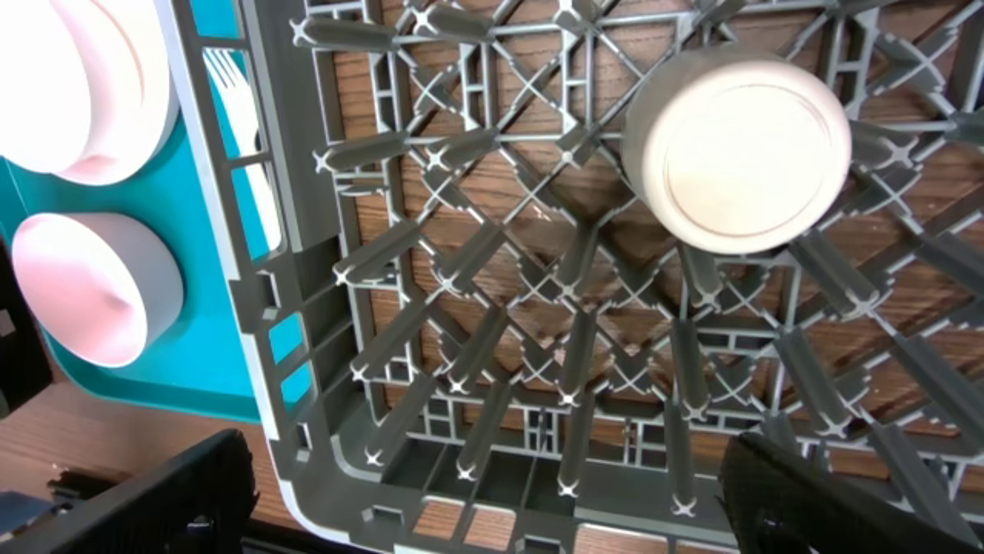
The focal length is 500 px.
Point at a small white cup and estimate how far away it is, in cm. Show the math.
Position in the image: (741, 146)
Endpoints: (688, 243), (780, 58)
Size in pixels = √((780 - 688)² + (243 - 58)²) = 207 px
Actual size ≈ 5.6 cm
Depth = focal length · actual size / size in pixels = 500 · 5.6 / 207 = 13.5 cm
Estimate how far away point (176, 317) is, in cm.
38.4
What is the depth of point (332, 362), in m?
0.316
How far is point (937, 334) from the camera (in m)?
0.247
